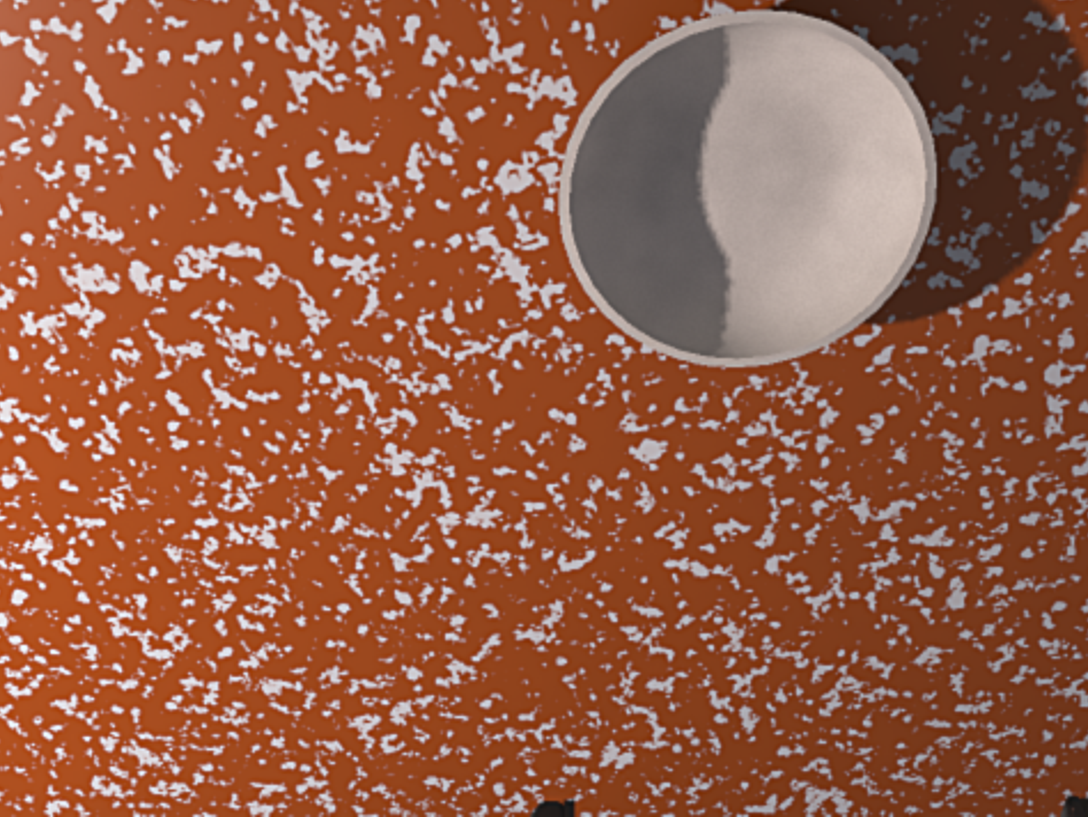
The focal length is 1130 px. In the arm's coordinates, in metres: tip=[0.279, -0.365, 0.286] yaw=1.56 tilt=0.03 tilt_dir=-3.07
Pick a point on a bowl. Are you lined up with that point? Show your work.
Bowl: pixel (747, 189)
Going straight down, the gripper lands at: (666, 60)
Offset right in the picture ≈ 0.025 m
Offset up in the picture ≈ -0.042 m
Picture right, in the arm's axes = (cos(yaw), sin(yaw)) = (cos(1.56), sin(1.56)) = (0.011, 1.000)
Picture up, in the arm's axes = (-sin(yaw), cos(yaw)) = (-1.000, 0.011)
Move = offset right × picture right + offset up × picture up = 0.025 × (0.011, 1.000) + (-0.042) × (-1.000, 0.011) = (0.042, 0.025) m
New position = tip + move = (0.279, -0.365) + (0.042, 0.025) = (0.321, -0.340) m
Distance to move = √(0.042² + 0.025²) = 0.049 m
Lined up (within 0.02 m)? 0.049 ≥ 0.02, so no
